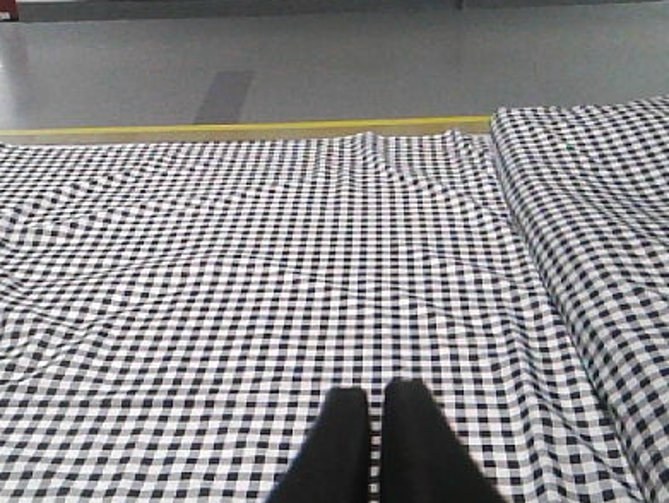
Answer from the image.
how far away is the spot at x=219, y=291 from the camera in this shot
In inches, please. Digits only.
41.5
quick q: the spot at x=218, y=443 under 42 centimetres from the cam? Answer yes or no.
No.
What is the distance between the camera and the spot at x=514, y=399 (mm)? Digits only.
828
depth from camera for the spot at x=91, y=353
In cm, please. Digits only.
94.8
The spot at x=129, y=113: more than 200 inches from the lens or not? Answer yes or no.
No.
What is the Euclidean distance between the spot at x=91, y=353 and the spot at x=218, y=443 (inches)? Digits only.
8.9
